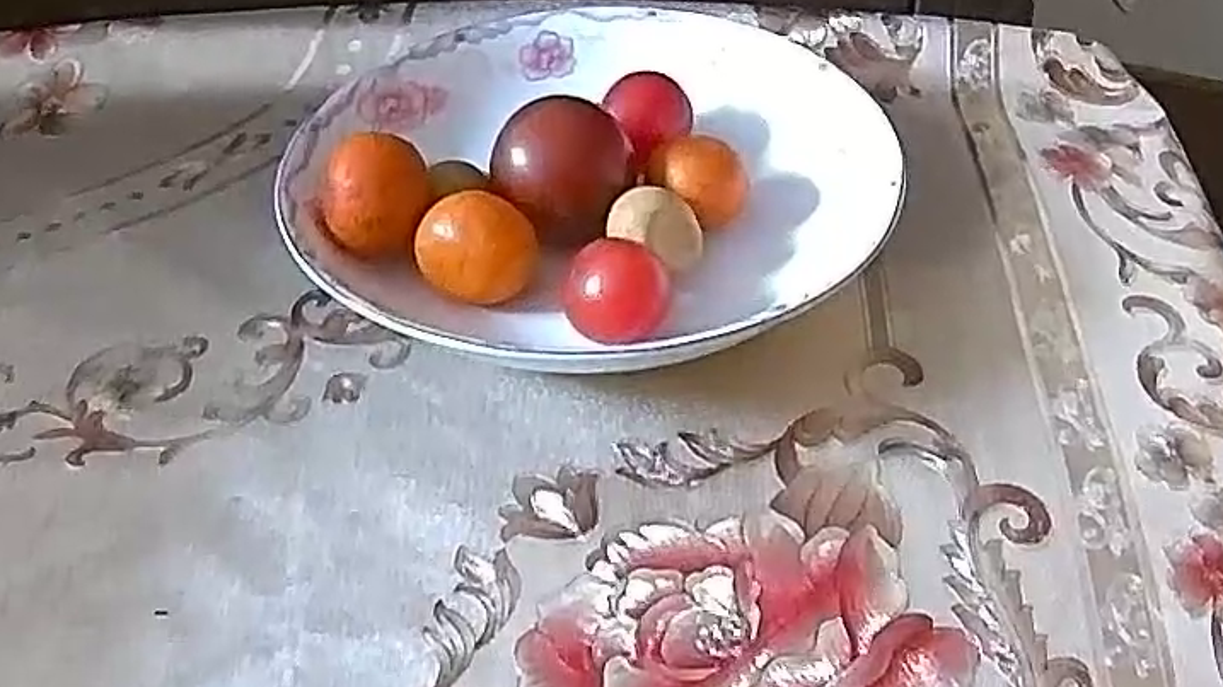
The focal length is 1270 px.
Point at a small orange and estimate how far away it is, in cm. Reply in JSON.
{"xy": [476, 248], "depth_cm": 34.0}
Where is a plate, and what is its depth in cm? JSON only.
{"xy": [826, 162], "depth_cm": 36.6}
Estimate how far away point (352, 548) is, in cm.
31.5
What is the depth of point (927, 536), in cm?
29.3
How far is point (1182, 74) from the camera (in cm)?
77.6
